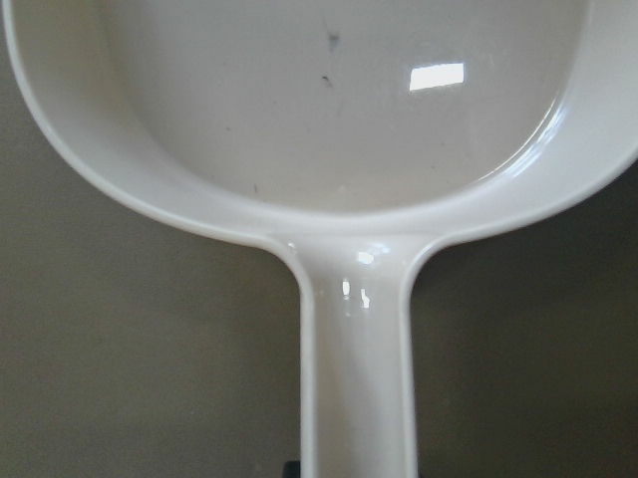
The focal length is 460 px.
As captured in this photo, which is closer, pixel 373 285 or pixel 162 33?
pixel 373 285

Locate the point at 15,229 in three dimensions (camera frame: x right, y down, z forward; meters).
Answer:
(-0.135, -0.005, 0.206)

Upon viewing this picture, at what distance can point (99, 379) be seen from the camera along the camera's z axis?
20.9 centimetres

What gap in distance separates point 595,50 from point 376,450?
0.580ft

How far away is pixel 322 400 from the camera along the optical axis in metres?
0.135

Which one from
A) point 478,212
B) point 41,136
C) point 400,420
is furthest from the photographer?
point 41,136

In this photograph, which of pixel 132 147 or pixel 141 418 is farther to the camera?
pixel 141 418

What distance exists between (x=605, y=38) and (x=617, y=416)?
163mm

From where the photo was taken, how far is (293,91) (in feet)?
0.641

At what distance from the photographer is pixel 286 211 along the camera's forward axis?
0.635 feet

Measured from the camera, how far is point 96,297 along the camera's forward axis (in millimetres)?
207

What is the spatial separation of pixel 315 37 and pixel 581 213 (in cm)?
13.7

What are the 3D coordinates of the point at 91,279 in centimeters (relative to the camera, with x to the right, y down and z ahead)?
(-10.2, 1.7, 20.7)

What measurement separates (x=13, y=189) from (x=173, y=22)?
10.2cm

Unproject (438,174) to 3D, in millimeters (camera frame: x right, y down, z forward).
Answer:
(49, -28, 193)

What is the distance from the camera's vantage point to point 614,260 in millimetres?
203

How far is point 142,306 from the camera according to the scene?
0.207m

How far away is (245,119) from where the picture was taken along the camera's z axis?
0.193 m

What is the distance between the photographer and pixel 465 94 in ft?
0.628

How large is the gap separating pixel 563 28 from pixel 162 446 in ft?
0.823

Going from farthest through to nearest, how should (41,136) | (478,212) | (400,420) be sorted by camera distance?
(41,136)
(478,212)
(400,420)

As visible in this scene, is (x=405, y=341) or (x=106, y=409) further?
(x=106, y=409)

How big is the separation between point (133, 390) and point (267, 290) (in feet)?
0.251
